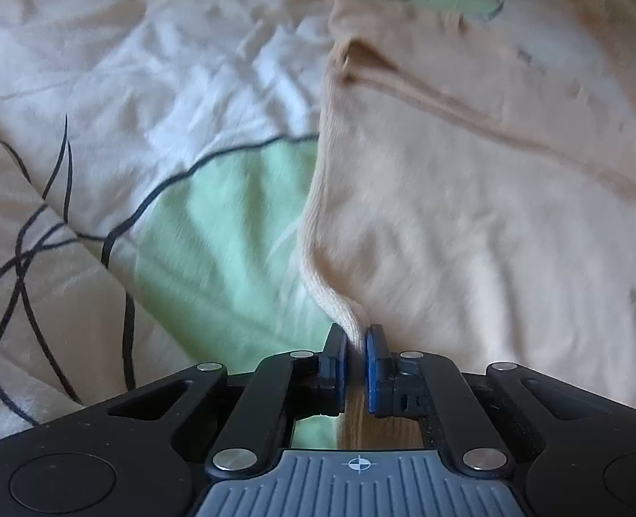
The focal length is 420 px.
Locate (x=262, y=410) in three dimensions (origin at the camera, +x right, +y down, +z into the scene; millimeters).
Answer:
(-11, 29, 77)

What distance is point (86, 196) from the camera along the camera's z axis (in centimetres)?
16.1

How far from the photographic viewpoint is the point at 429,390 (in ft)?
0.271

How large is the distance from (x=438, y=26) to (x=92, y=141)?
33.8 centimetres

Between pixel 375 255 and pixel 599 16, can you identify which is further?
pixel 599 16

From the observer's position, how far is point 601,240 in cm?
25.6

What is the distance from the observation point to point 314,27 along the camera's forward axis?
0.954 feet

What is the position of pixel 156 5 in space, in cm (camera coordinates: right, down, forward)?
(-12.0, -17.7, 24.7)

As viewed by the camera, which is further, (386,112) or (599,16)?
(599,16)

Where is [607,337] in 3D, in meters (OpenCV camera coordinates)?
(0.172, 0.050, 0.207)

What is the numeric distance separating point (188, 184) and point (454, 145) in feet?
0.548

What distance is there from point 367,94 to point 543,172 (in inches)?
5.62

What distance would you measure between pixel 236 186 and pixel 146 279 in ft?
0.206

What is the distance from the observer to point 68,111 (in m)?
0.178

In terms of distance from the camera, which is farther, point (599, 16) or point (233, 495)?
point (599, 16)

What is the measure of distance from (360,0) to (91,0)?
23.5 centimetres

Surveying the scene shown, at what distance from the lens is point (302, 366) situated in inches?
4.04

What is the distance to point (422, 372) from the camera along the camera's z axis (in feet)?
0.307

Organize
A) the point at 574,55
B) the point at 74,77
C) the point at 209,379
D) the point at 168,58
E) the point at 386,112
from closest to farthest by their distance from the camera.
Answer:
the point at 209,379, the point at 74,77, the point at 168,58, the point at 386,112, the point at 574,55

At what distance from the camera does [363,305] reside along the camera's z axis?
7.03 inches

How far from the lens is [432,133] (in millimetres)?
255

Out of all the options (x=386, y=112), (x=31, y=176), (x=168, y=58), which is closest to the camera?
(x=31, y=176)

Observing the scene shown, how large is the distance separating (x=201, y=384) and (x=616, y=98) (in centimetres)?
65.4
